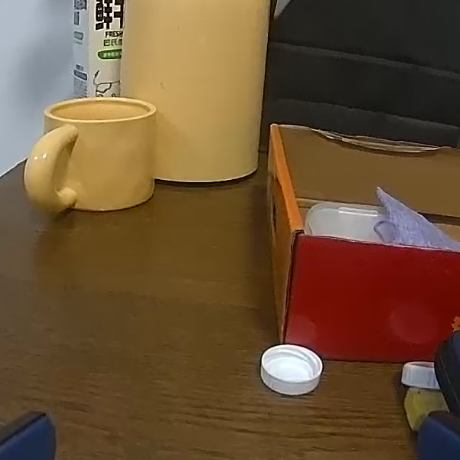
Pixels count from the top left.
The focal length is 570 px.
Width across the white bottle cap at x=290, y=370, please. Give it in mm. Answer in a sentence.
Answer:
Side to side, the width of the white bottle cap at x=290, y=370 is about 30 mm.
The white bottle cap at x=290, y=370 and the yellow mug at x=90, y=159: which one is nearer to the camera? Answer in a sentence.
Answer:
Of the white bottle cap at x=290, y=370 and the yellow mug at x=90, y=159, the lower depth value goes to the white bottle cap.
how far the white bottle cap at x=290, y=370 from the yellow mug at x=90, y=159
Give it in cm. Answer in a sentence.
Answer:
The 3D distance between the white bottle cap at x=290, y=370 and the yellow mug at x=90, y=159 comes to 25.3 cm.
